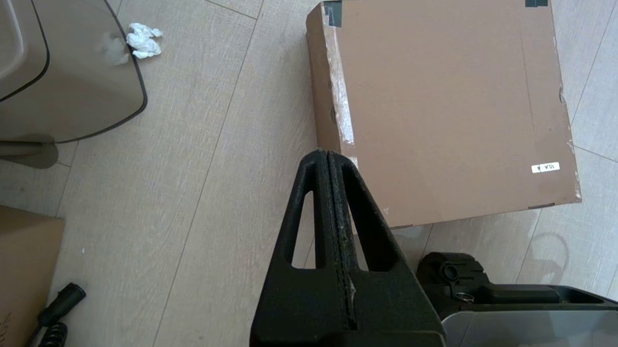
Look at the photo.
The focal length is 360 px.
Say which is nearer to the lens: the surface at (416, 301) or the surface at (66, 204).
The surface at (416, 301).

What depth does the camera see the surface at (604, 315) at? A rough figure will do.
Approximately 0.42m.

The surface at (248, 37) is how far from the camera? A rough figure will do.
Estimated at 0.57m.

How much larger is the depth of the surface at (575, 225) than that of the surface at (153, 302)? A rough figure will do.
About 0.11m further away.

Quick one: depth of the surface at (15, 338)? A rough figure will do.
That's 0.48m.

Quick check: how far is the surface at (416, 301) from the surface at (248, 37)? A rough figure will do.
Straight line: 0.56m.

